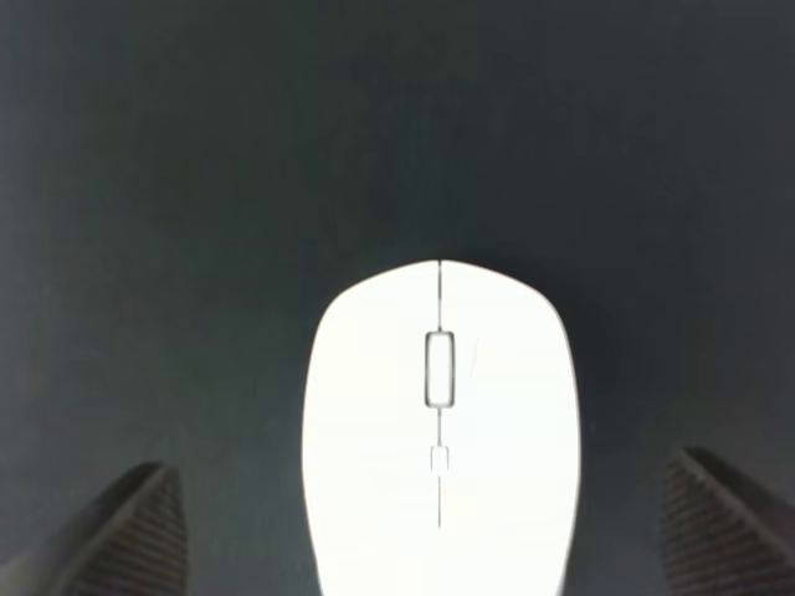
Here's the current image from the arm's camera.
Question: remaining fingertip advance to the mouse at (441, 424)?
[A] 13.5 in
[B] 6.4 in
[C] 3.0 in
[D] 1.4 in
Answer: [D] 1.4 in

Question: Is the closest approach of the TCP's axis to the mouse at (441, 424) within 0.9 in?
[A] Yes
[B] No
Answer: [A] Yes

